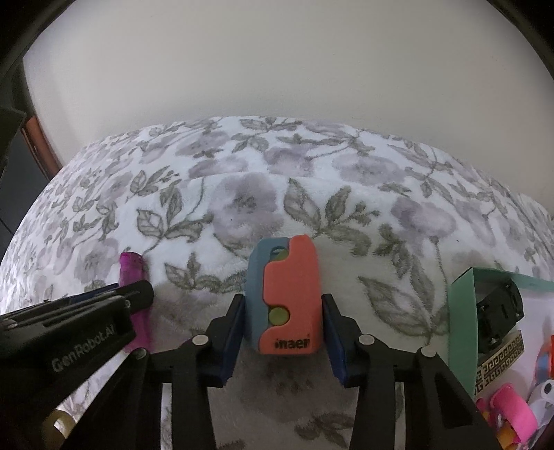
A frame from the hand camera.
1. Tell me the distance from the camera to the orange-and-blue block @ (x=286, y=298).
It's 10.5 centimeters away.
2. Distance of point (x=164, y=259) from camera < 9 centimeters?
Nope.
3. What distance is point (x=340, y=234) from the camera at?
Roughly 14.8 centimeters from the viewpoint.
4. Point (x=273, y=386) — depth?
Point (x=273, y=386) sits about 9.6 centimeters away.
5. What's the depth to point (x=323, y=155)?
About 20.7 centimeters from the camera.
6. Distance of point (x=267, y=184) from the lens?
Close to 17.7 centimeters.
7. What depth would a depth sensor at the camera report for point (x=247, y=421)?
Maybe 8.4 centimeters.
